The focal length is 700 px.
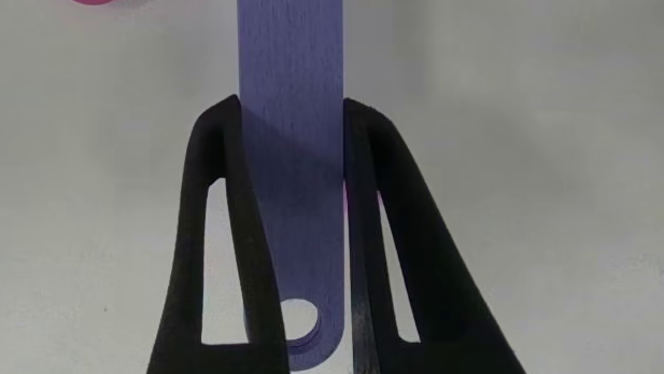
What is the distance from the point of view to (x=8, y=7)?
139mm

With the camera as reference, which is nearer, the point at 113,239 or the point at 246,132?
the point at 246,132

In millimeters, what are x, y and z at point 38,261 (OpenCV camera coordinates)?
(-69, 18, 157)

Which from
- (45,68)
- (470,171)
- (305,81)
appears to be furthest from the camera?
(470,171)

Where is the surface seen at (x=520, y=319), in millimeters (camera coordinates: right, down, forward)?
(46, 33, 181)

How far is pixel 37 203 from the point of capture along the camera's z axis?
0.501 feet

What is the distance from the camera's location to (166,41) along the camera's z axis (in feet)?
0.480

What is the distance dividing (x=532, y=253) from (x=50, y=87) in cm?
12.0

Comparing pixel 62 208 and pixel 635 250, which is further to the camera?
pixel 635 250

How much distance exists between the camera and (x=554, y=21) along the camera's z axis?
0.158 metres

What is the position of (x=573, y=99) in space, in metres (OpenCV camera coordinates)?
(0.054, -0.020, 0.165)

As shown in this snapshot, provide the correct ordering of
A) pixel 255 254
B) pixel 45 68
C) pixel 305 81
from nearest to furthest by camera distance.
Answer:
pixel 255 254 < pixel 305 81 < pixel 45 68

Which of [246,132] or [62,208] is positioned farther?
[62,208]

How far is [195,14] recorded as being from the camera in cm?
14.5

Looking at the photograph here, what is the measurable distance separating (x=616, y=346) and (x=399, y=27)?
10.0cm

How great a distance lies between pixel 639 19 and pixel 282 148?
0.092 metres

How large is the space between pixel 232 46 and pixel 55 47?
0.126 feet

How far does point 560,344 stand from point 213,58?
11.3 centimetres

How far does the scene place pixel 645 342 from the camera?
189 mm

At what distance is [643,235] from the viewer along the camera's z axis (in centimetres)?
17.9

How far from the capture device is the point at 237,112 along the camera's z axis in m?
0.118

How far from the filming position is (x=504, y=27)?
6.19 inches
